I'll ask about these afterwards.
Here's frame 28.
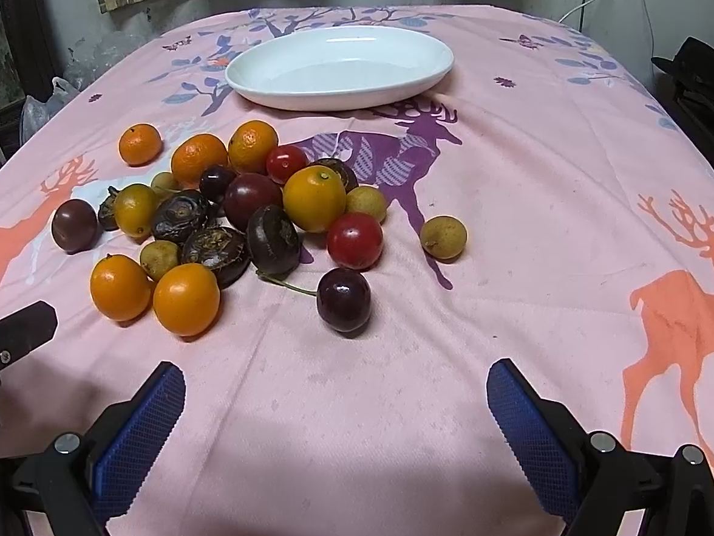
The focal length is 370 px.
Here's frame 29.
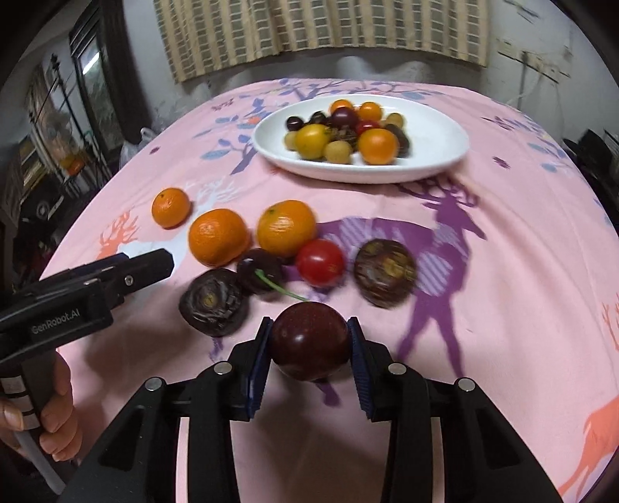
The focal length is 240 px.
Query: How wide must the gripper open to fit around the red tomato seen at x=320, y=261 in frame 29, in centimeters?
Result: 2.8
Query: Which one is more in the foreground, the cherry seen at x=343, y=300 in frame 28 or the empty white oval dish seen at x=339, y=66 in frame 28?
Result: cherry
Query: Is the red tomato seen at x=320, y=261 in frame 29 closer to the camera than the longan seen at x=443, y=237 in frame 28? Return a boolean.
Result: True
